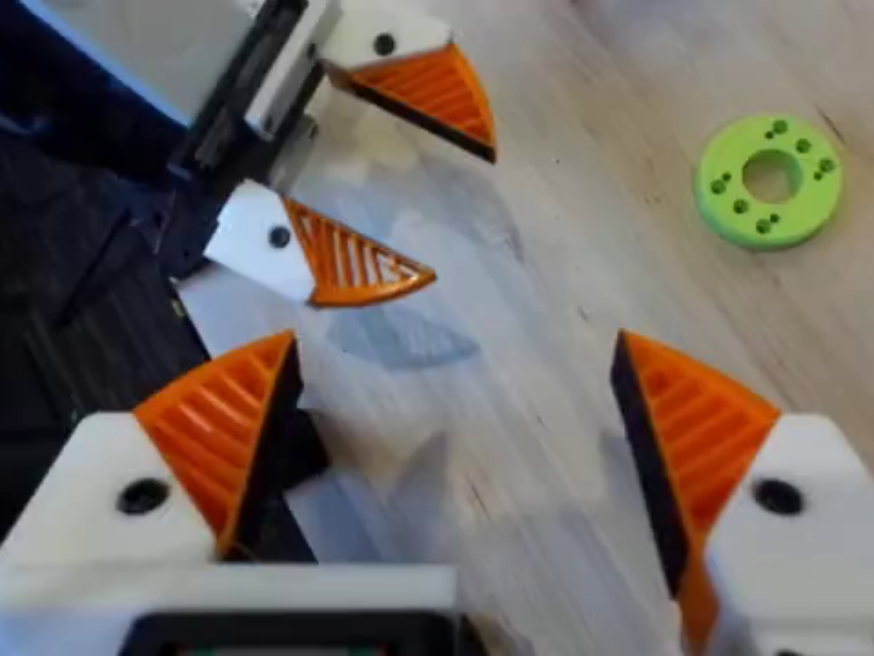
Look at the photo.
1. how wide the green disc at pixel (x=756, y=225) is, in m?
Around 0.091 meters across.
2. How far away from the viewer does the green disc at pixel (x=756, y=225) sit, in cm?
Roughly 42.9 centimeters.
